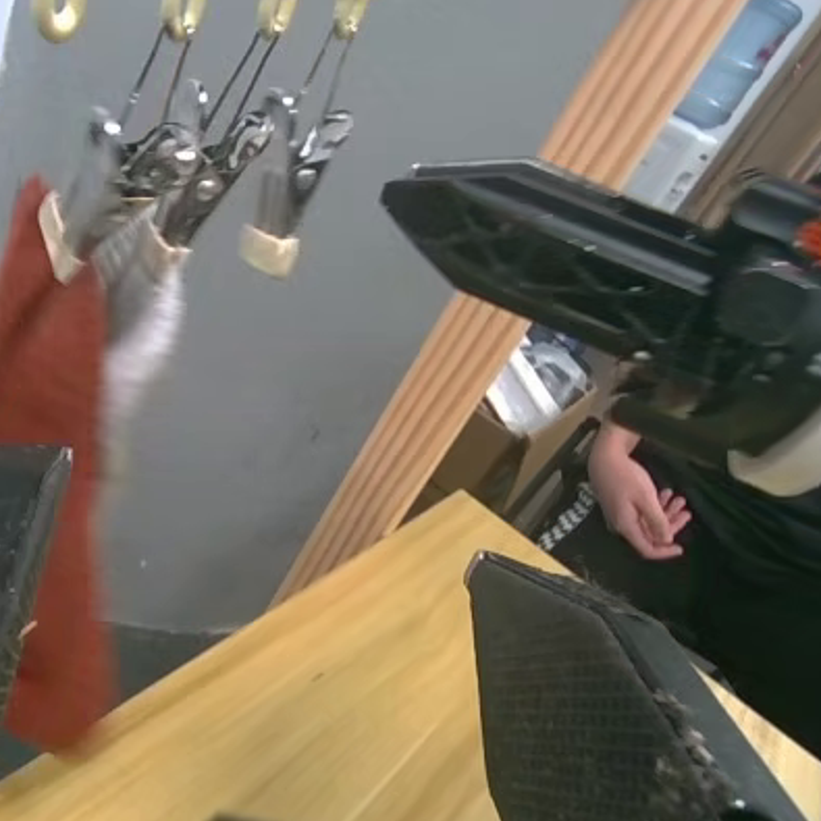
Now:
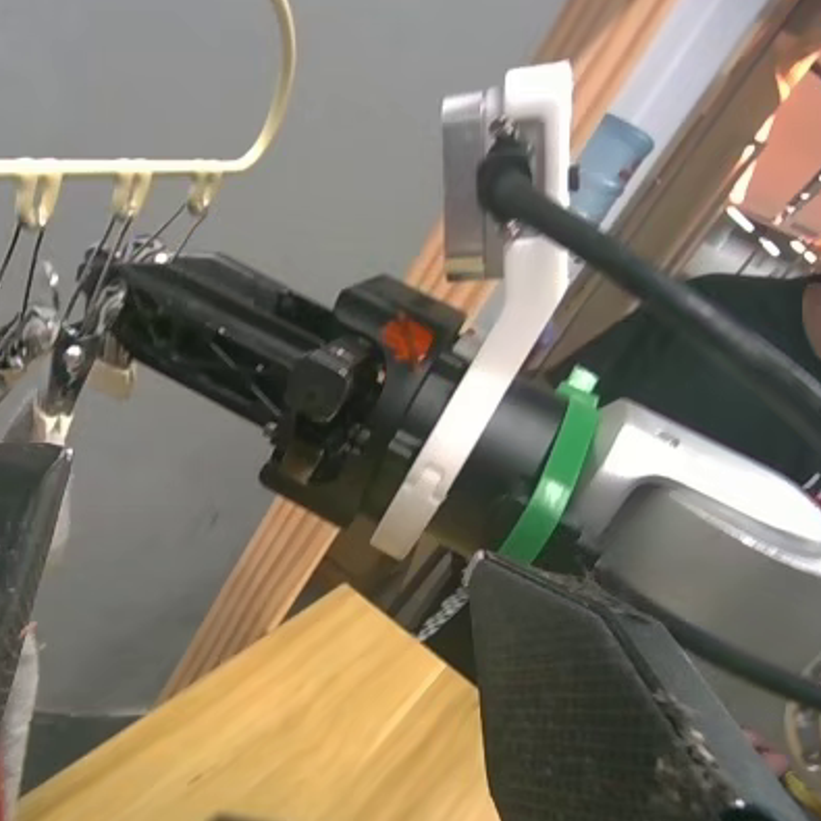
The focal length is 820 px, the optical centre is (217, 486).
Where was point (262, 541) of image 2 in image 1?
[378, 443]
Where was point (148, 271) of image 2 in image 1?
moved
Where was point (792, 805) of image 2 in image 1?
on the gripper
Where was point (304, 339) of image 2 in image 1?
moved
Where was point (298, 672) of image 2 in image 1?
[417, 576]
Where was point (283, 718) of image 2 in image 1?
[404, 620]
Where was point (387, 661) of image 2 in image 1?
hidden
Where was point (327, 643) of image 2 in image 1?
[446, 548]
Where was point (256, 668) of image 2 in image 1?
[374, 571]
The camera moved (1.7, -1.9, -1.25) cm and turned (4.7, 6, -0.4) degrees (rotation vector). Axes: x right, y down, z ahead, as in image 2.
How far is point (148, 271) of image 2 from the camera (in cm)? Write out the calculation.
In image 1: it moved, so can't triangulate
Depth by eye: about 19.3 cm
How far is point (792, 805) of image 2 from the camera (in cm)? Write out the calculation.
In image 1: it moves with the camera, so can't triangulate
Depth by eye: about 6.1 cm
